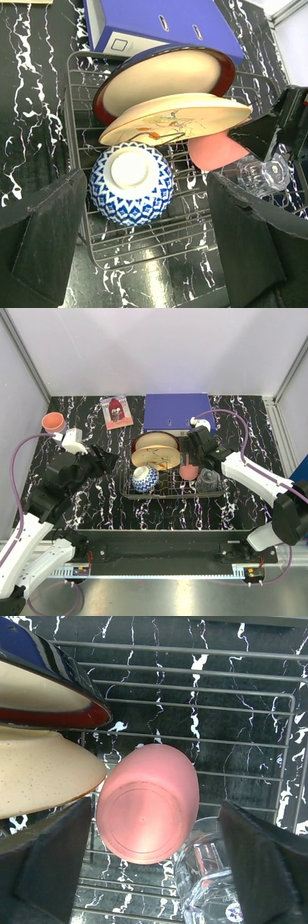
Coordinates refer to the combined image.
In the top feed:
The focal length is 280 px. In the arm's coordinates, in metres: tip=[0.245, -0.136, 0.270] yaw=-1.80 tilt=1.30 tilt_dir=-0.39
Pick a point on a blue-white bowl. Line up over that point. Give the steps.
Blue-white bowl: at (131, 183)
Where the gripper would land: (47, 219)
Error right in the image ~ 0.070 m
Error up in the image ~ 0.038 m
Image right, in the arm's axes = (cos(yaw), sin(yaw)) = (cos(-1.80), sin(-1.80)) = (-0.227, -0.974)
Image up, in the arm's axes = (-sin(yaw), cos(yaw)) = (0.974, -0.227)
Move = error right * image right + error up * image up = 0.070 * (-0.227, -0.974) + 0.038 * (0.974, -0.227) = (0.021, -0.077) m
Target = tip + move = (0.245, -0.136) + (0.021, -0.077) = (0.266, -0.213) m
Length of the move = sqrt(0.021**2 + (-0.077)**2) = 0.080 m
Lined up already (within 0.02 m)? 0.080 >= 0.02, so no
